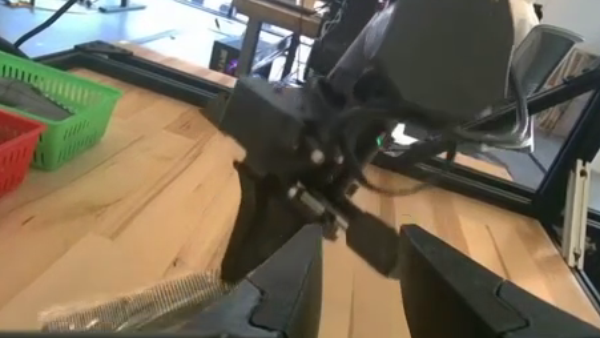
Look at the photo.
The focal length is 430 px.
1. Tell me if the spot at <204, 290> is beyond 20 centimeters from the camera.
Yep.
